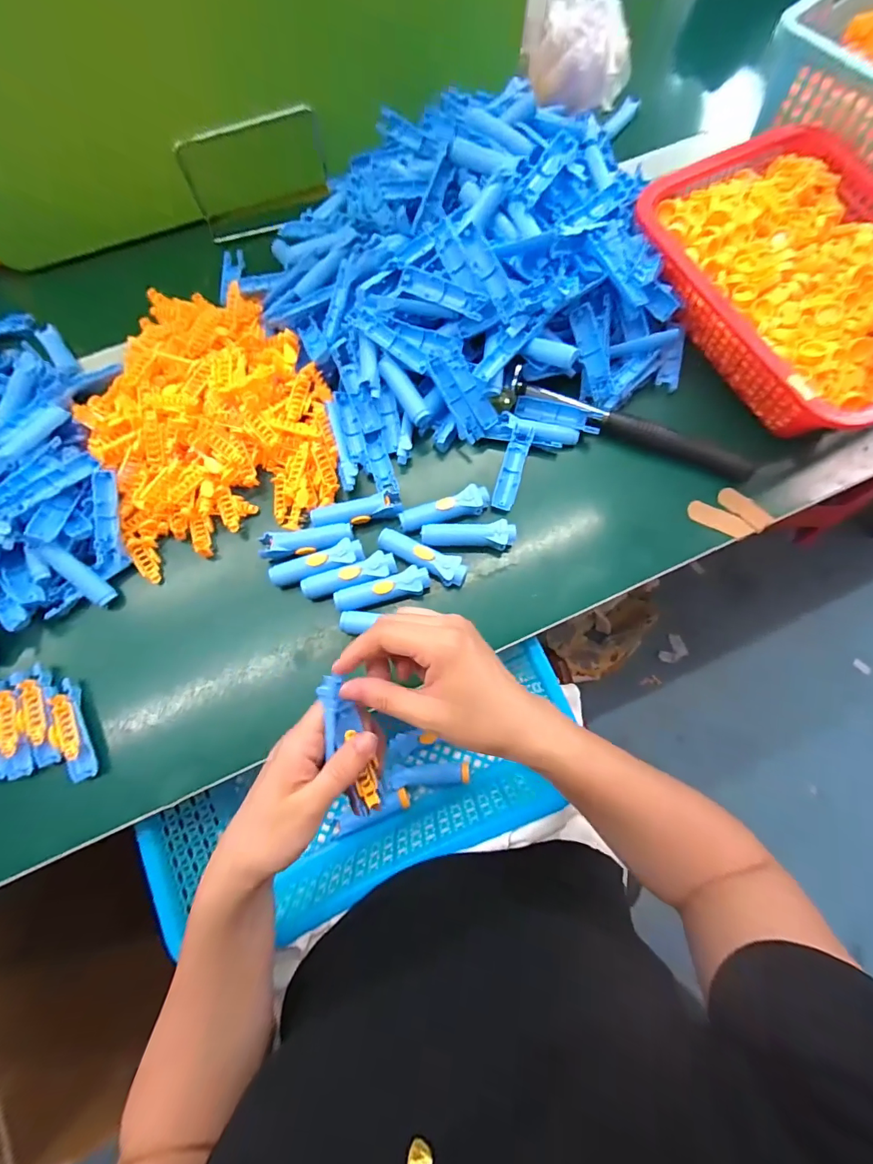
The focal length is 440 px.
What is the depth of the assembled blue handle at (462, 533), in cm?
37.3
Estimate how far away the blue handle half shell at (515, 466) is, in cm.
39.0
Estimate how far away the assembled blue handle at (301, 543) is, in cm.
37.3
